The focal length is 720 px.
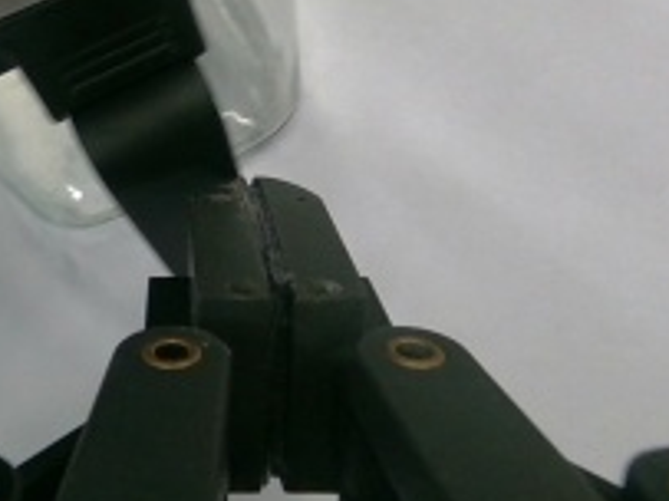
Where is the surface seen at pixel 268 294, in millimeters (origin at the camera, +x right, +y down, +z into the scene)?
(-7, 5, 77)

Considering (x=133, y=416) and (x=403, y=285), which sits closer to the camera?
(x=133, y=416)

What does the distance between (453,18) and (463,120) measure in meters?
0.028

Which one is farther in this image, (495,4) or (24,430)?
(495,4)

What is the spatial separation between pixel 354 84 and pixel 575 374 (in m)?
0.079

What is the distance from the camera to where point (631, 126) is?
0.170 metres

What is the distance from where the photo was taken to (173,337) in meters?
0.071

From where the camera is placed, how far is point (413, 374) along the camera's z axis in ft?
0.230

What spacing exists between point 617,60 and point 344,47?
61 mm

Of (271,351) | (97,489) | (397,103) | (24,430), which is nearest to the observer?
(97,489)

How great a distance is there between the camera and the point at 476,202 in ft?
0.540

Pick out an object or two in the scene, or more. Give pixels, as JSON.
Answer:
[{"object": "glass jar", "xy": [222, 57]}]

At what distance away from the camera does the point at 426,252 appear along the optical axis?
161mm

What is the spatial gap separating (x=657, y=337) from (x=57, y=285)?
0.125 m

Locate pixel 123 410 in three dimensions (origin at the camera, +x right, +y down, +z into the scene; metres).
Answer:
(-0.018, 0.014, 0.060)

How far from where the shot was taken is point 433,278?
0.522 ft

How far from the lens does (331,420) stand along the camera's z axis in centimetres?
8.0

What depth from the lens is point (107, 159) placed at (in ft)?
0.271
